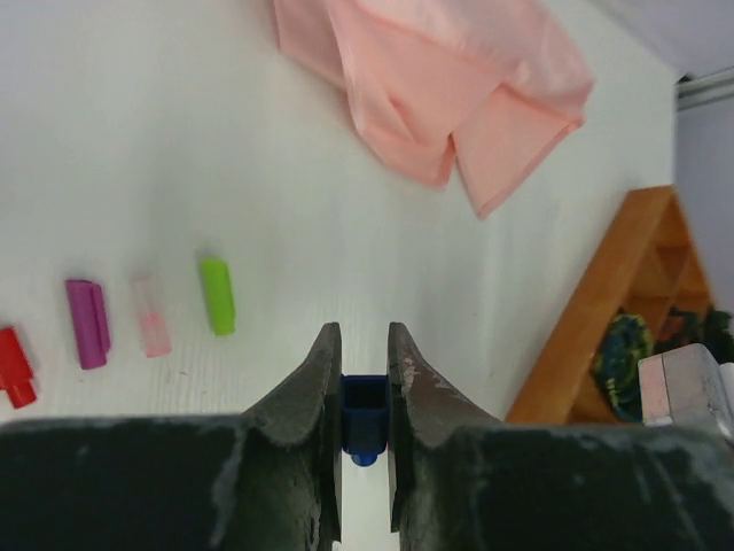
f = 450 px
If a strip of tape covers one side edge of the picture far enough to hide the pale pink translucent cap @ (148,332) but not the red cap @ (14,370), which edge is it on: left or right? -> right
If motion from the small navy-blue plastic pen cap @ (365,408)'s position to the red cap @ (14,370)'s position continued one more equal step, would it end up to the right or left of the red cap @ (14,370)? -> left
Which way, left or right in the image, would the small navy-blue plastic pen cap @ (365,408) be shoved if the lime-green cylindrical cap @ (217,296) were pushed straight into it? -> right
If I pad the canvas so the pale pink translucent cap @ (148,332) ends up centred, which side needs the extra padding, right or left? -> left
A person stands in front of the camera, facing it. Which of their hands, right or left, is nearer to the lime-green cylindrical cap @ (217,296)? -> right
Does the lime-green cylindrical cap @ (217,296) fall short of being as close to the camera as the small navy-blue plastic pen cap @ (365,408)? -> yes
